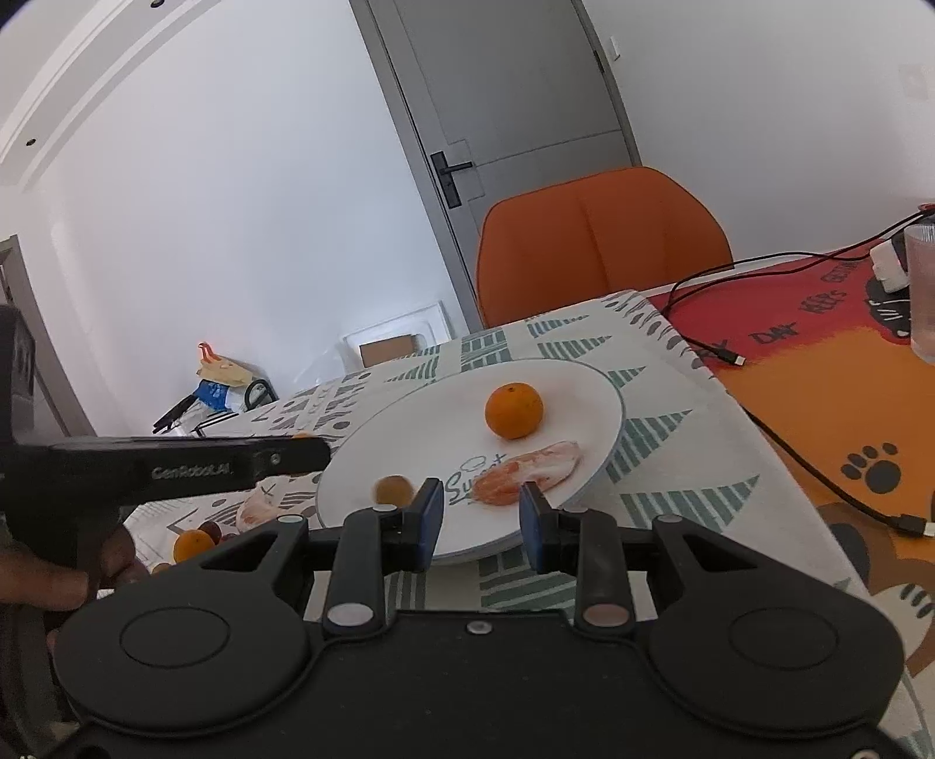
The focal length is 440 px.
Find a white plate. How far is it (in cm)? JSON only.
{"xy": [433, 433], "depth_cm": 34.2}
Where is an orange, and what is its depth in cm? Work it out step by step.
Position in the image: (514, 409)
Opposite edges: (485, 411), (543, 411)
Span in pixels = 543 - 485 = 58 px
Real span: about 4.1 cm
Distance from the camera = focal length * real span / span in pixels = 440 * 4.1 / 58 = 31.1 cm
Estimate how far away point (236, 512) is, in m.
0.324
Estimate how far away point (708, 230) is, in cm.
66.7
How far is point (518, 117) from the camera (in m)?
1.464
